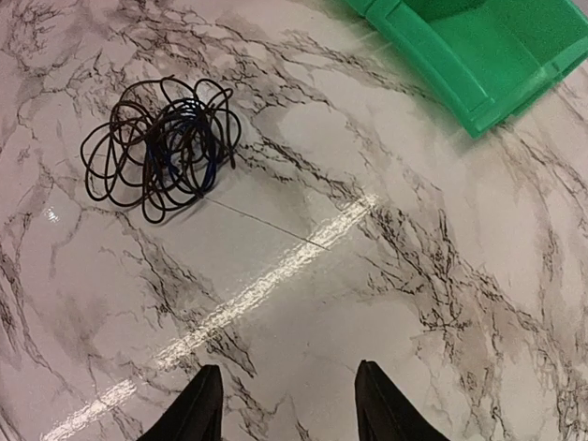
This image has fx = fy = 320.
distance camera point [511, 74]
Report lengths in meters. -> 0.227 meters
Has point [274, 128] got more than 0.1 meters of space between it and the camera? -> yes
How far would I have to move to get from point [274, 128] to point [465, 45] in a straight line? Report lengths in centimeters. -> 19.2 centimeters
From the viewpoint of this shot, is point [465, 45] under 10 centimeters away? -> no
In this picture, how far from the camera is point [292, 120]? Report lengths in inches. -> 8.3 inches
